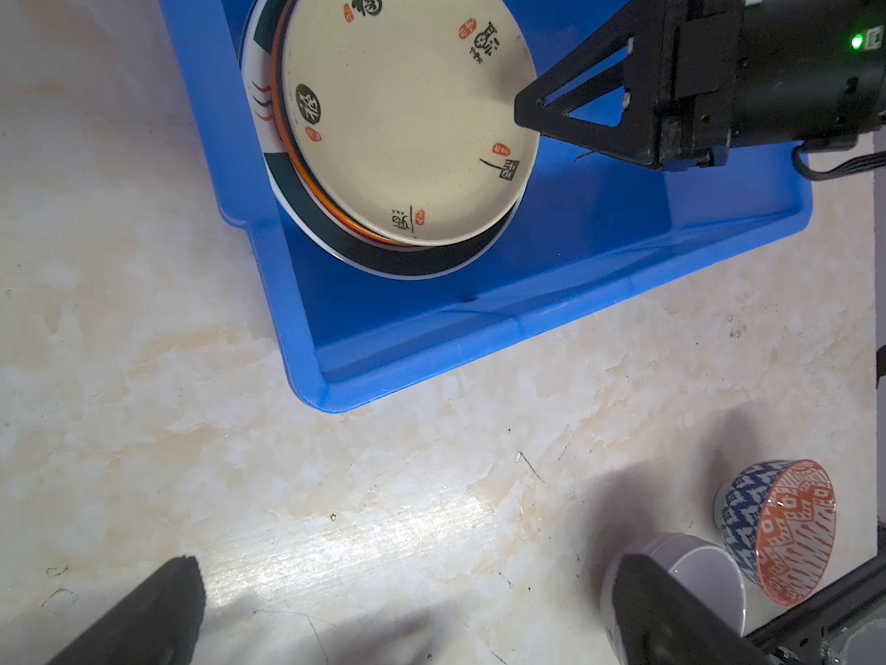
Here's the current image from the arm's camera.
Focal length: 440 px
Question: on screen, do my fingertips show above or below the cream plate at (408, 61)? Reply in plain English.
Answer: The fingertips appear below the cream plate at (408, 61) in the camera image.

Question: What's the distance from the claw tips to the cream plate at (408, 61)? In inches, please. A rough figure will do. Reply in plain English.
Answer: The straight-line distance between the gripper tips and the cream plate at (408, 61) is 10 inches.

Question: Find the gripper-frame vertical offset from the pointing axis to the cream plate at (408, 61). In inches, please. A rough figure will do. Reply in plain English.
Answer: The TCP, moving up or down in the gripper's frame to center on the cream plate at (408, 61), needs to go 4 inches up.

